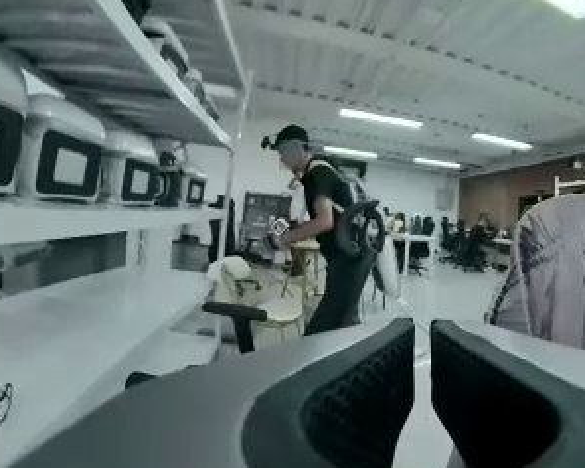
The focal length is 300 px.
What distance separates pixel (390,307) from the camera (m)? 3.31 m
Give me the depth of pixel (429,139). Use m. 4.06 m
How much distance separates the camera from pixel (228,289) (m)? 1.89 m
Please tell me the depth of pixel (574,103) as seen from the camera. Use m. 2.41 m
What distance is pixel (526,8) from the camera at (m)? 1.39 m
